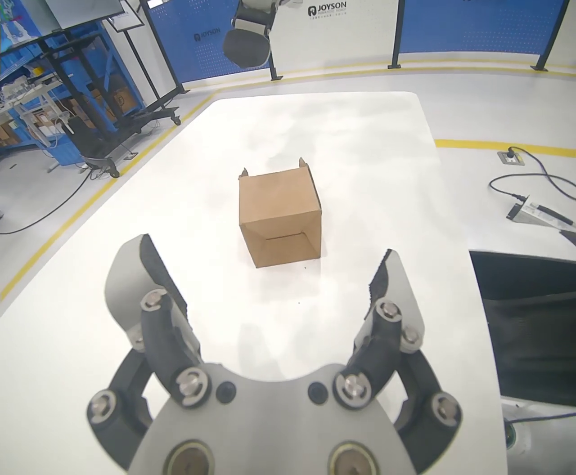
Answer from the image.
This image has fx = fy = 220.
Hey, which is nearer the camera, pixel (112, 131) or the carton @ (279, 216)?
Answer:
the carton @ (279, 216)
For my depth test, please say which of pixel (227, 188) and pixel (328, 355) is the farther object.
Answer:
pixel (227, 188)
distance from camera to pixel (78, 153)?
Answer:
approx. 7.2 ft
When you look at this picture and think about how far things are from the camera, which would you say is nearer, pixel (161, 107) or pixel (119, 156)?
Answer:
pixel (119, 156)
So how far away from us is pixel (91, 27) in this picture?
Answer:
approx. 5.9 ft
